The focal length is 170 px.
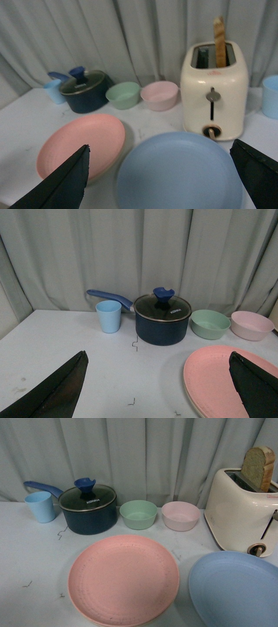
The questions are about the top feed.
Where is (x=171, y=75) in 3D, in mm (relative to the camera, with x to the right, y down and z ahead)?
(106, -103, 572)

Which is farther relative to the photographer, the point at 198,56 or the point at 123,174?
the point at 198,56

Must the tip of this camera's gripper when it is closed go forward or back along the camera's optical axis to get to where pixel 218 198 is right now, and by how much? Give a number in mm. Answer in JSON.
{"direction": "forward", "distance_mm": 185}

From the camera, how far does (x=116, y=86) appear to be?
2.047 ft

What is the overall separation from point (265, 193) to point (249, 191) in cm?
1.1

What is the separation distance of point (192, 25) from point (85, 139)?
42.0 cm

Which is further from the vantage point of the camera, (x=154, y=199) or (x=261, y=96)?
(x=261, y=96)

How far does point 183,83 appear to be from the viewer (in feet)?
1.123

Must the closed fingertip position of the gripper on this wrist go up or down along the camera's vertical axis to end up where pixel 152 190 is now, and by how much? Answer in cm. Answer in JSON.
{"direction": "down", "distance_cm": 13.7}

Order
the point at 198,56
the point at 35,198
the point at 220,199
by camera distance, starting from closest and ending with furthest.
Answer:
the point at 35,198
the point at 220,199
the point at 198,56

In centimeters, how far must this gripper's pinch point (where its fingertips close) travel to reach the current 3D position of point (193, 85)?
25.3

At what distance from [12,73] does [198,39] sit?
0.897 meters

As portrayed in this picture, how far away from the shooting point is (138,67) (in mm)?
600

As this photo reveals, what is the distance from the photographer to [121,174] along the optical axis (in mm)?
352

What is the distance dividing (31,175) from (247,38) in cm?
64.2

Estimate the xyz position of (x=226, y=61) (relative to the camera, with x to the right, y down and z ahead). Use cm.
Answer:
(18.3, -9.4, 36.3)

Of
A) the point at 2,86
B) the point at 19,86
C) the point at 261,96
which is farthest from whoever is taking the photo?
the point at 19,86

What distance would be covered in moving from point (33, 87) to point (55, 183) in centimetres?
102.0

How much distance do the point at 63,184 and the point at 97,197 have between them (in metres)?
0.317

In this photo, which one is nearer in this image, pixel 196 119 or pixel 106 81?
pixel 196 119

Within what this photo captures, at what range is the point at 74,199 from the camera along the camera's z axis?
0.276 feet

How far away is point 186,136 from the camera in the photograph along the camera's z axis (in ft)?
1.296

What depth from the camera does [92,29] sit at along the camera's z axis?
0.537m

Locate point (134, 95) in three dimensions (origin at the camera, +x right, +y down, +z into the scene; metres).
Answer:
(-0.015, -0.034, 0.553)

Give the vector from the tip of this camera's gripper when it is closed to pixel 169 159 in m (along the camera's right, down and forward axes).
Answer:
(0.057, 0.092, 0.270)

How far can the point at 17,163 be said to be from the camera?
49.6cm

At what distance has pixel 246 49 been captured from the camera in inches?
16.82
